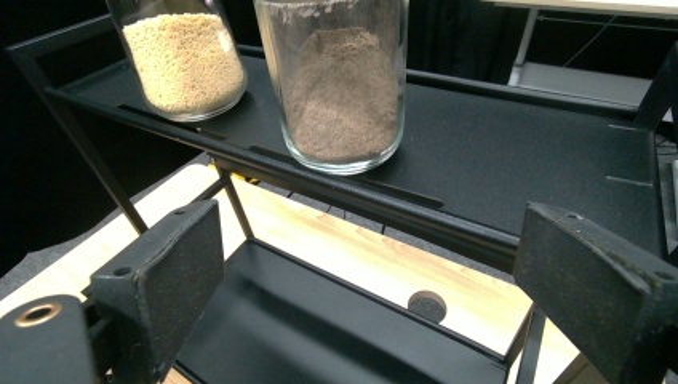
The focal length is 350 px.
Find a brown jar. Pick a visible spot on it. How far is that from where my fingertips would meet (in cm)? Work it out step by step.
Where the fingertips would meet: pixel (366, 212), depth ≈ 11.2 cm
Brown jar: pixel (339, 87), depth ≈ 13.0 cm
Ahead = object depth - fingertip depth = 13.0 - 11.2 = 1.8 cm
Right of the fingertips ≈ -0.8 cm
Down from the fingertips ≈ -4.6 cm
Total distance = √(ahead² + right² + down²) = √(1.8² + (-0.8)² + (-4.6)²) = 5.0 cm
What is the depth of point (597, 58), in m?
1.865
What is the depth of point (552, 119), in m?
0.187
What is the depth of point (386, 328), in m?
0.413
